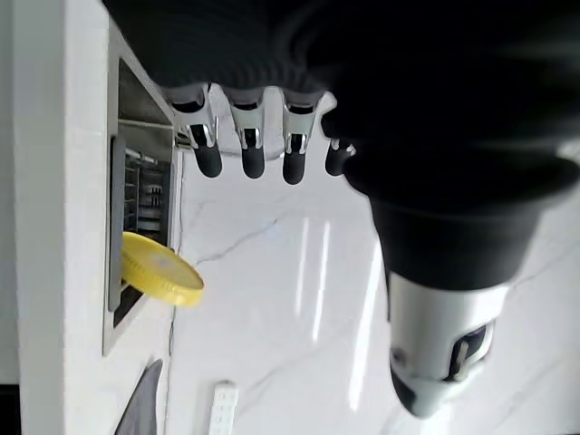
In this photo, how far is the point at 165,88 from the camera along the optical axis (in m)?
0.094

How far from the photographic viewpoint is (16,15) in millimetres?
205

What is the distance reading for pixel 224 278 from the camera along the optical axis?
0.826m

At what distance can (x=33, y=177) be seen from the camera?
0.731 feet

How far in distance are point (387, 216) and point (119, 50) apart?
0.384 metres

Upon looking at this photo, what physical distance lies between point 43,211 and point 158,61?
0.229 meters

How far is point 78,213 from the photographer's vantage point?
0.841 ft

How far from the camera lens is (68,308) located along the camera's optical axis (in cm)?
25.5

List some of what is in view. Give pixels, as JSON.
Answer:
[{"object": "yellow plate", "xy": [161, 268]}]

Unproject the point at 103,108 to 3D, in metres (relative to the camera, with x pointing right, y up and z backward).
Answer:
(-0.196, 0.130, -0.290)

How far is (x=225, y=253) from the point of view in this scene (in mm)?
817

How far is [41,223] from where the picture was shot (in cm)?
22.9

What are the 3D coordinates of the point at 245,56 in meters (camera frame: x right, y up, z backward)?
(-0.011, 0.042, -0.066)

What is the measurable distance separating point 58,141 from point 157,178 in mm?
396

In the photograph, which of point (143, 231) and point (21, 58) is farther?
point (143, 231)

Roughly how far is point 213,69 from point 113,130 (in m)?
0.303

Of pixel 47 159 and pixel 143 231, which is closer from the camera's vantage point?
pixel 47 159

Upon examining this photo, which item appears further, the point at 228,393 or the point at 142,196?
the point at 228,393
